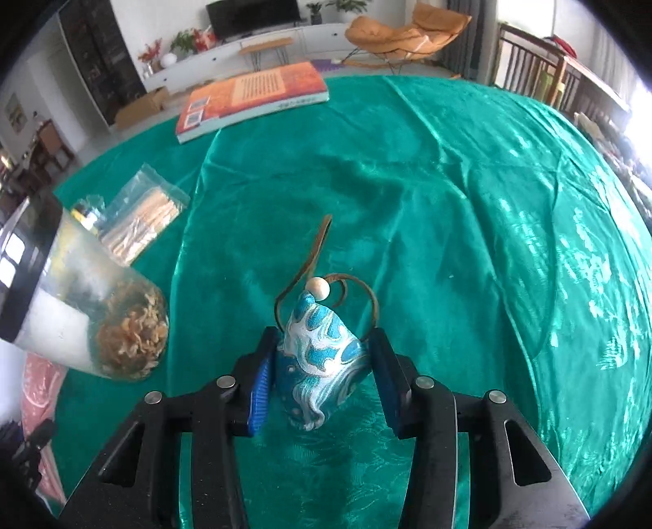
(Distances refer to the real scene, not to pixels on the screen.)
Let me check the distance from the spot at pixel (448, 135) to the spot at pixel (178, 319). Answer in a sentence.
Answer:
Taking depth into account, the spot at pixel (448, 135) and the spot at pixel (178, 319) are 29.4 centimeters apart.
Compute the depth of the spot at pixel (274, 192) in camera coordinates. Answer in a sentence.
Answer:
The camera sees the spot at pixel (274, 192) at a depth of 19.1 centimeters.
How far off is the spot at pixel (427, 93) from whoever took this picture? Answer in a sentence.
Answer:
Along the camera's viewing axis, the spot at pixel (427, 93) is 26.6 centimeters out.
What distance separates the spot at pixel (225, 431) from the camera? Answer in a sentence.
Answer:
In camera coordinates, the spot at pixel (225, 431) has a depth of 5.4 centimeters.
Which of the spot at pixel (269, 354) or the spot at pixel (178, 319) is the shorter distance from the camera? Answer in a sentence.
Answer:
Of the spot at pixel (269, 354) and the spot at pixel (178, 319), the camera is closer to the spot at pixel (269, 354).
Check whether the distance from the camera to the spot at pixel (179, 261) exceeds 10 centimeters. (yes/no)
Answer:
yes
Work out how far the spot at pixel (274, 192) is from the spot at pixel (179, 261). Answer in a sentence.
Answer:
As the crow flies, the spot at pixel (274, 192) to the spot at pixel (179, 261) is 9.2 centimeters.
